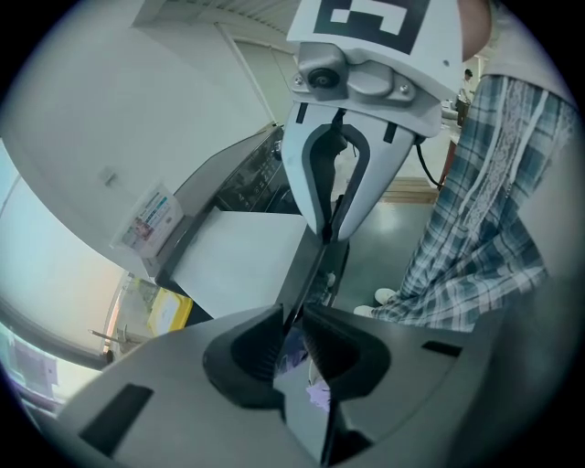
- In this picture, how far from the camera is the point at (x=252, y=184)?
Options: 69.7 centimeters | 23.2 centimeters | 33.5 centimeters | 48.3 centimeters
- 33.5 centimeters
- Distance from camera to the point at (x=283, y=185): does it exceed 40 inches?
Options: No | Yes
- No
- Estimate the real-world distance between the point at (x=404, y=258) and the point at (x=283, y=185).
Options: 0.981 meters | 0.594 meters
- 0.981 meters
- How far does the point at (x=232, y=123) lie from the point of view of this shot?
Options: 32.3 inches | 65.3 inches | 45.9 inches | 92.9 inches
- 45.9 inches
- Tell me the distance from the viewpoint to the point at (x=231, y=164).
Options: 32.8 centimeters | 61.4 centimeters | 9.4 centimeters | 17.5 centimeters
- 32.8 centimeters
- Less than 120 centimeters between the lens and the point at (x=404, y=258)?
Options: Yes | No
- Yes
